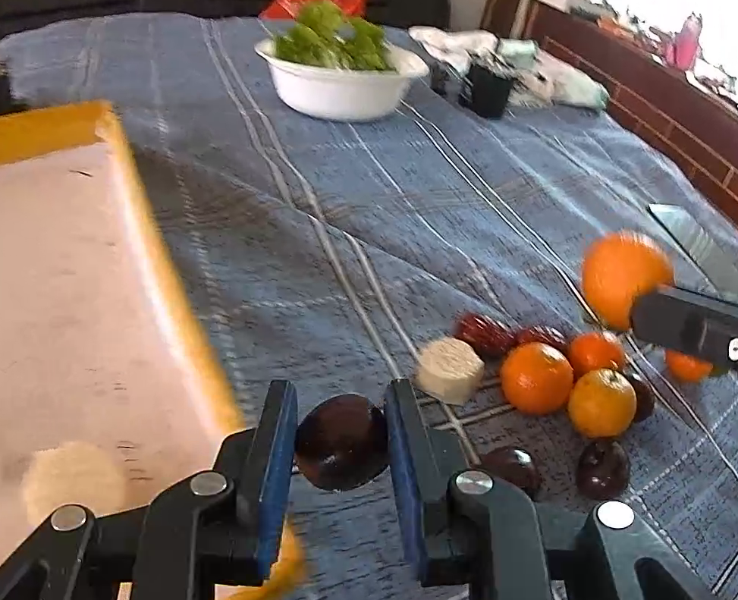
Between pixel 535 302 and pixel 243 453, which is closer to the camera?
pixel 243 453

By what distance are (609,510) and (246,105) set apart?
1.312 feet

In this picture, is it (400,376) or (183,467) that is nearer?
(183,467)

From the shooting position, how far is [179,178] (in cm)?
28.2

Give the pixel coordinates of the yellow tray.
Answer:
(161, 247)

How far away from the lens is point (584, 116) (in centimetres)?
54.8

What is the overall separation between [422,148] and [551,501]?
0.971 ft

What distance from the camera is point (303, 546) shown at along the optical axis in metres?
0.153

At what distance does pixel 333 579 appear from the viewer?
0.146 meters

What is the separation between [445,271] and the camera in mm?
274

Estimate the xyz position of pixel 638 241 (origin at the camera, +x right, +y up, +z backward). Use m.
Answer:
(0.095, 0.019, -0.144)

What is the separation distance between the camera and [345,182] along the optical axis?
0.318m

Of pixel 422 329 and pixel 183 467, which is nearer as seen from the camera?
pixel 183 467

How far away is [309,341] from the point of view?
219 millimetres

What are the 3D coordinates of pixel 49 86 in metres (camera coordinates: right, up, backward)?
(-0.310, 0.205, -0.341)

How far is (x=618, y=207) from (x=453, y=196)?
17.9 cm

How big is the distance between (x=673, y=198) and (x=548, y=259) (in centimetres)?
26.2

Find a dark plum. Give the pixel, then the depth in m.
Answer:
[343, 442], 0.113 m

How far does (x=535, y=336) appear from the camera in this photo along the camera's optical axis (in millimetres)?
234
